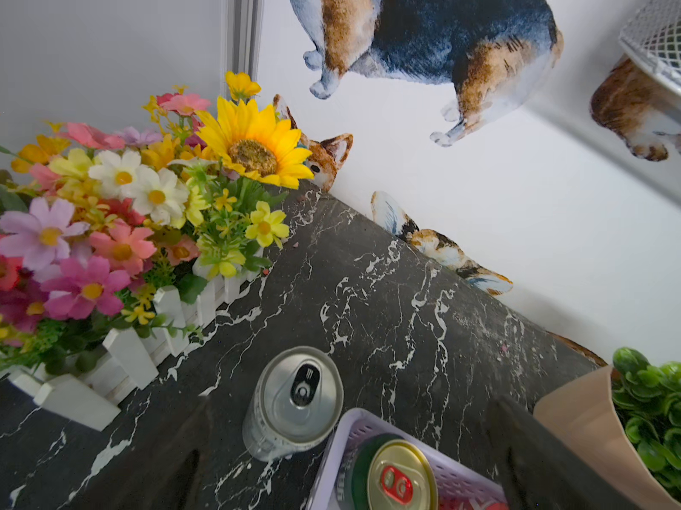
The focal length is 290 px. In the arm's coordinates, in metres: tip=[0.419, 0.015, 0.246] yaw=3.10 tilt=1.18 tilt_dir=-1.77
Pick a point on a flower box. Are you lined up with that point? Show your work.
Flower box: at (85, 264)
Where the gripper would land, going straight down: (292, 446)
Error right in the image: about -0.122 m
Error up in the image: about 0.064 m
Image right, in the arm's axes = (cos(yaw), sin(yaw)) = (cos(3.10), sin(3.10)) = (-0.999, 0.042)
Image up, in the arm's axes = (-sin(yaw), cos(yaw)) = (-0.042, -0.999)
Move = error right * image right + error up * image up = -0.122 * (-0.999, 0.042) + 0.064 * (-0.042, -0.999) = (0.119, -0.069) m
Goal = tip + move = (0.419, 0.015) + (0.119, -0.069) = (0.538, -0.054) m
Distance to move = sqrt(0.119^2 + (-0.069)^2) = 0.138 m
Lined up (within 0.02 m)? 0.138 >= 0.02, so no
